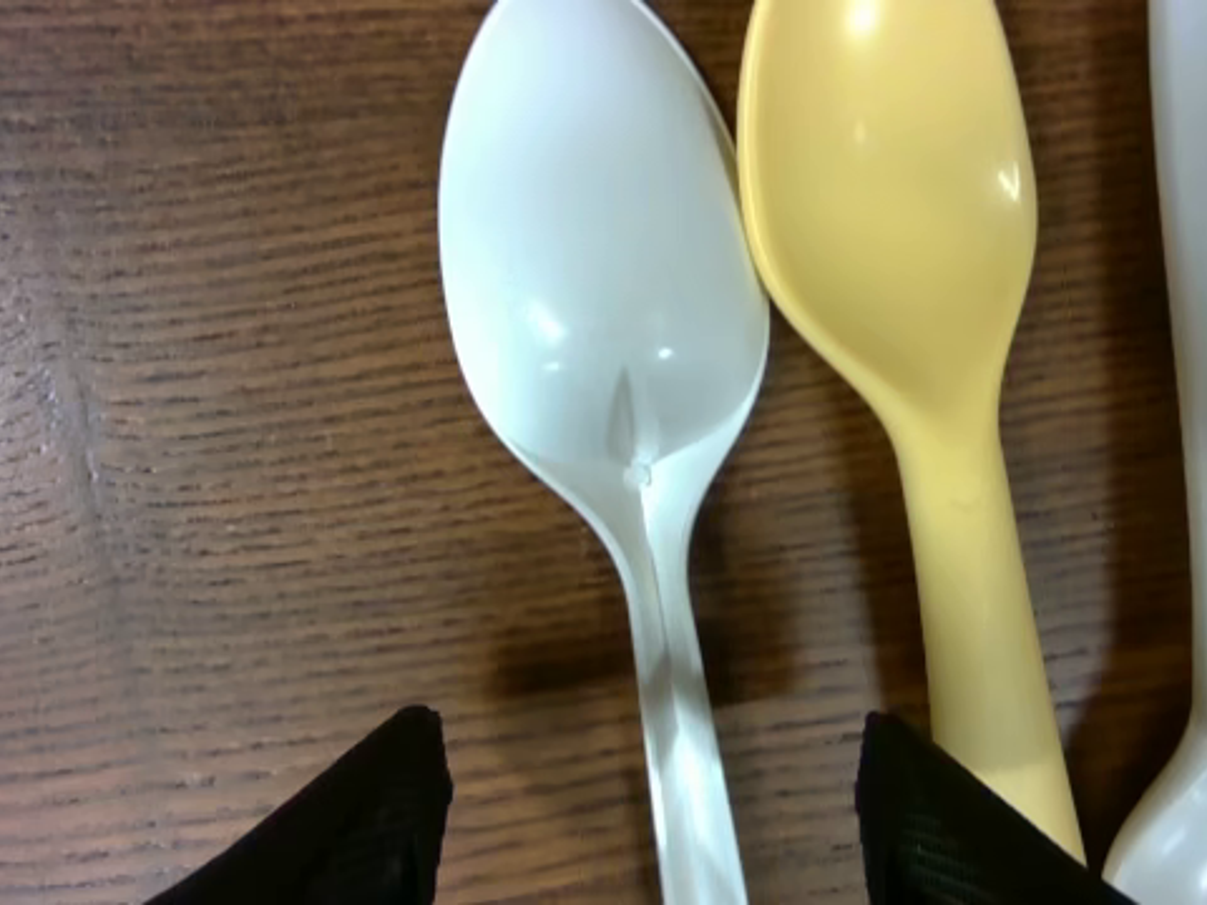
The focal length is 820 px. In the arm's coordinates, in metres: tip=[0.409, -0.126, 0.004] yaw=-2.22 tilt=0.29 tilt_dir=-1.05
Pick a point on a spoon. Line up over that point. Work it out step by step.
Spoon: pixel (886, 164)
Going straight down, the gripper lands at: (641, 707)
Offset right in the image ≈ 0.025 m
Offset up in the image ≈ 0.066 m
Image right, in the arm's axes = (cos(yaw), sin(yaw)) = (cos(-2.22), sin(-2.22)) = (-0.605, -0.797)
Image up, in the arm's axes = (-sin(yaw), cos(yaw)) = (0.797, -0.605)
Move = offset right × image right + offset up × image up = 0.025 × (-0.605, -0.797) + 0.066 × (0.797, -0.605) = (0.037, -0.060) m
New position = tip + move = (0.409, -0.126) + (0.037, -0.060) = (0.446, -0.186) m
Distance to move = √(0.037² + (-0.060)²) = 0.070 m
Lined up before the move (within 0.02 m)? 0.070 ≥ 0.02, so no
